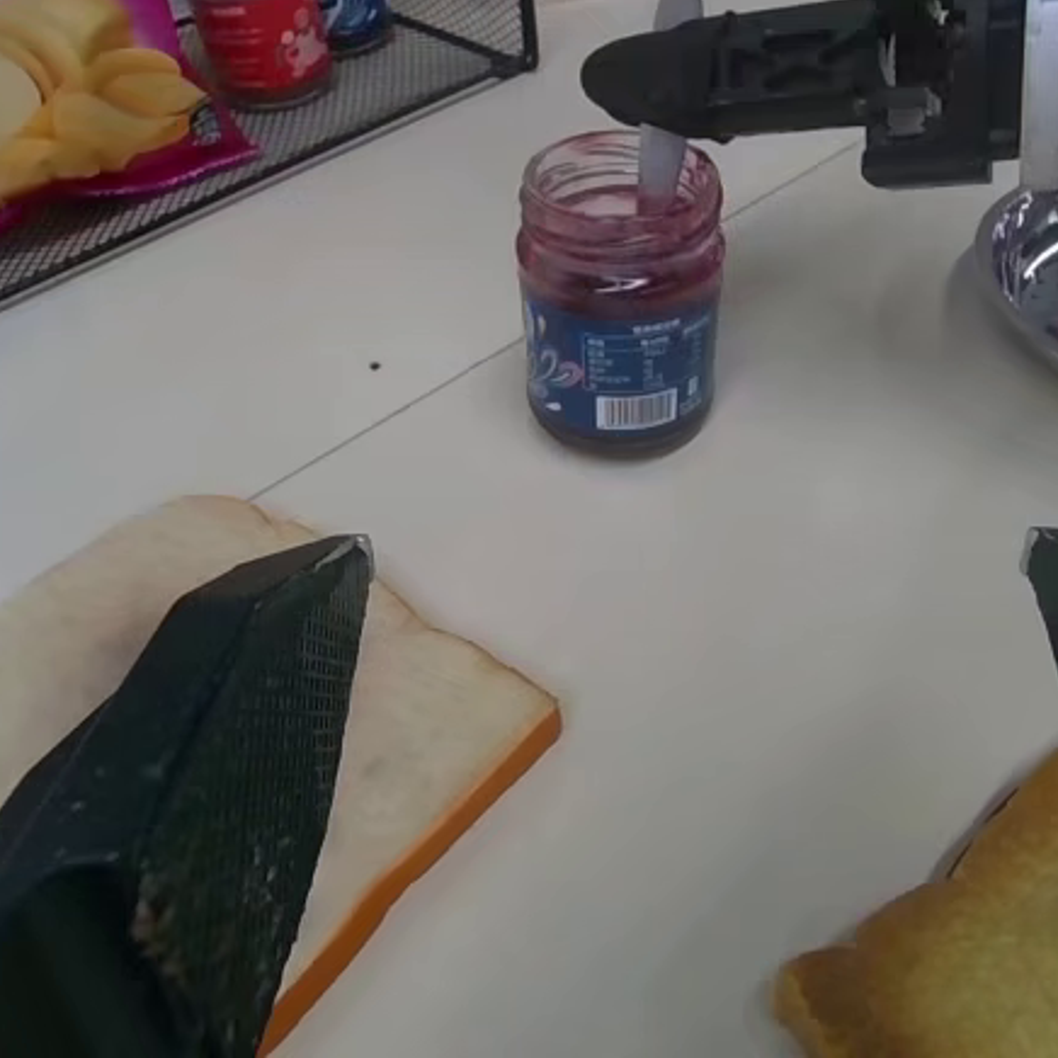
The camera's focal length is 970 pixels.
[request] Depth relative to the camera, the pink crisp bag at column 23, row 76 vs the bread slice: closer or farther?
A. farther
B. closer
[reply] A
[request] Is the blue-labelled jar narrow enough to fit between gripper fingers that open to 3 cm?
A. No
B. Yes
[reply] A
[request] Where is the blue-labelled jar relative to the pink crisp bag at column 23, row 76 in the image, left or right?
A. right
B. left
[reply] A
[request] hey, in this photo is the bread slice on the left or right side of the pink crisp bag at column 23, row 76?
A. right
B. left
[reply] A
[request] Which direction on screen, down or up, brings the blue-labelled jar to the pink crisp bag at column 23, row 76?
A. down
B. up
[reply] B
